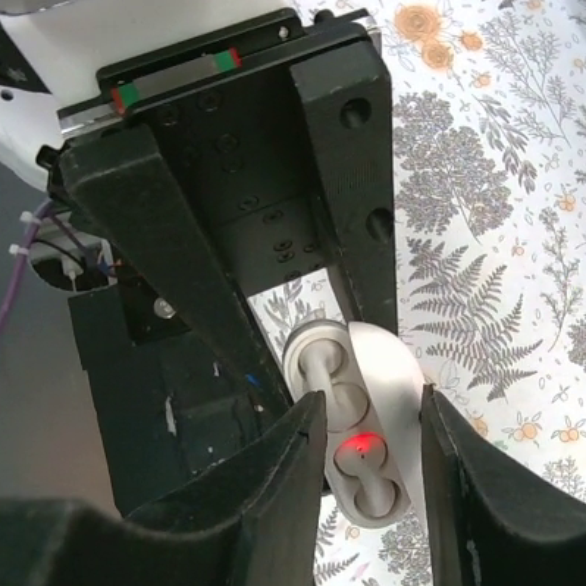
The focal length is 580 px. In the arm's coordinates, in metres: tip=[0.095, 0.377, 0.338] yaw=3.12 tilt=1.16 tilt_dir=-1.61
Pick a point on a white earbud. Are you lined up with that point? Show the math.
White earbud: at (363, 454)
Going straight down, the gripper lands at: (372, 405)
Gap right in the image ≈ -0.002 m
Gap up in the image ≈ -0.012 m
Image right, in the arm's axes = (cos(yaw), sin(yaw)) = (cos(3.12), sin(3.12)) = (-1.000, 0.022)
Image up, in the arm's axes = (-sin(yaw), cos(yaw)) = (-0.022, -1.000)
Move = gap right × image right + gap up × image up = -0.002 × (-1.000, 0.022) + (-0.012) × (-0.022, -1.000) = (0.002, 0.012) m
Goal = tip + move = (0.095, 0.377) + (0.002, 0.012) = (0.097, 0.389) m
Distance to move = √(0.002² + 0.012²) = 0.012 m
Lined up (within 0.02 m)? 0.012 < 0.02, so yes
